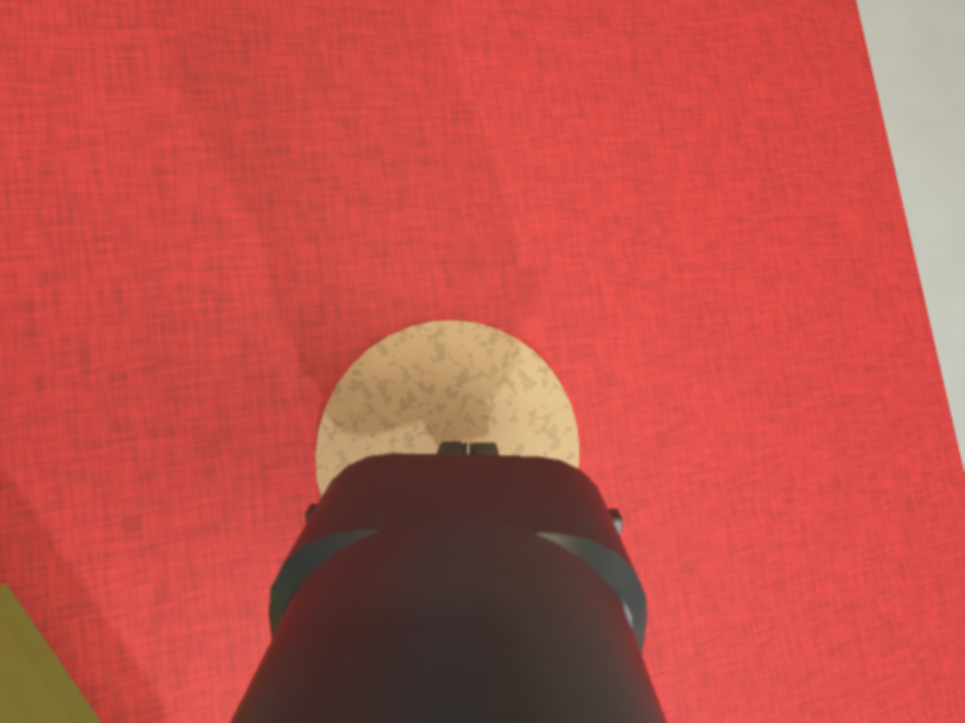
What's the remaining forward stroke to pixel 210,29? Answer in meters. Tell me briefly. The gripper's remaining advance to be level with pixel 210,29 is 0.049 meters.
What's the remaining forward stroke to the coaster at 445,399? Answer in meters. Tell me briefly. The gripper's remaining advance to be level with the coaster at 445,399 is 0.013 meters.
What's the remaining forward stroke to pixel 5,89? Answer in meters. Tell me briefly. The gripper's remaining advance to be level with pixel 5,89 is 0.023 meters.
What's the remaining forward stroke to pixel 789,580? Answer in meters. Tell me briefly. The gripper's remaining advance to be level with pixel 789,580 is 0.022 meters.
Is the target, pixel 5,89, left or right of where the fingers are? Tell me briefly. The side of the gripper that pixel 5,89 is on is the left.
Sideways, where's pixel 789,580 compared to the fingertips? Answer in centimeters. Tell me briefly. The side offset from the fingertips to pixel 789,580 works out to 14.3 centimeters right.
